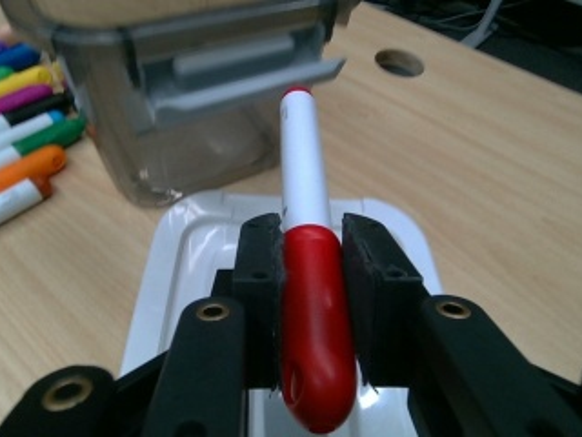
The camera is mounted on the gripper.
[request] Which is at less depth: pixel (428, 108) or the white lid at (168, 274)?
[reply] The white lid at (168, 274)
[request] What's the range from the camera to pixel (399, 126)? (in cm)
[reply] About 33.3 centimetres
[request] Estimate how far pixel (230, 81) lies from the white lid at (168, 274) in the physical scene. (in cm)
[reply] About 10.7 centimetres
[request] Report the depth difference of pixel (439, 161) with respect to pixel (230, 81). (in cm)
[reply] About 13.5 centimetres
[request] Is the separation between pixel (533, 48) and the camera under 80 centimetres?
[reply] No
[request] the depth at pixel (95, 274)? (in cm)
[reply] About 22.1 centimetres
[request] how far away is pixel (270, 79) from the camera in this shot
(in cm)
[reply] About 16.7 centimetres
